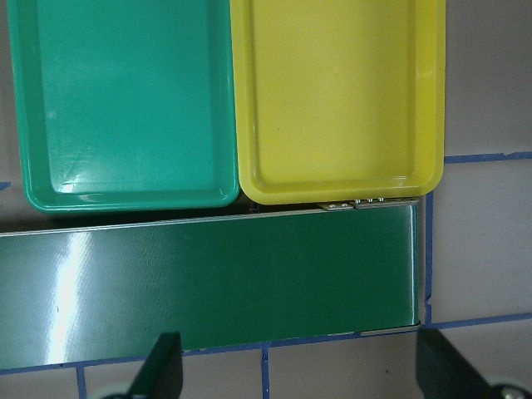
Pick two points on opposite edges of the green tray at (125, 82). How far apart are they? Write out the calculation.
True size: about 24.7 cm
Opposite edges: (17, 108), (233, 96)
Size in pixels = sqrt((233 - 17)^2 + (108 - 96)^2) = 216 px
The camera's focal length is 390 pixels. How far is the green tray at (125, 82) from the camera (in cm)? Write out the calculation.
Distance from the camera = focal length * true size / size in pixels = 390 * 24.7 / 216 = 44.6 cm
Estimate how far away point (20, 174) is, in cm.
46.7
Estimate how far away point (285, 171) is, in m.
0.50
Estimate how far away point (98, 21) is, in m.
0.45
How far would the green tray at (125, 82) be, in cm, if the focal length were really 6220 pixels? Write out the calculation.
Distance from the camera = focal length * true size / size in pixels = 6220 * 24.7 / 216 = 711.3 cm
